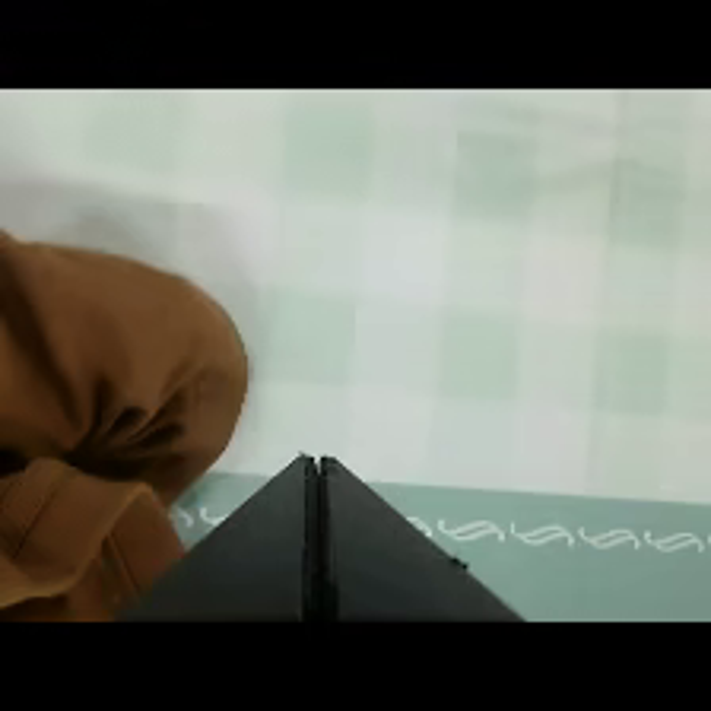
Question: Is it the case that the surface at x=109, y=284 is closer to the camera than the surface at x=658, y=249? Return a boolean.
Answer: True

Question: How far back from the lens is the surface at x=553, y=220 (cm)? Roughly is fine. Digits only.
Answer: 35

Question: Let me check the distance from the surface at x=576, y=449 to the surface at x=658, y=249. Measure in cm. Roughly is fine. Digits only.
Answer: 10

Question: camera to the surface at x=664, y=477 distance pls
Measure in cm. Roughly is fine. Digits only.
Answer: 36

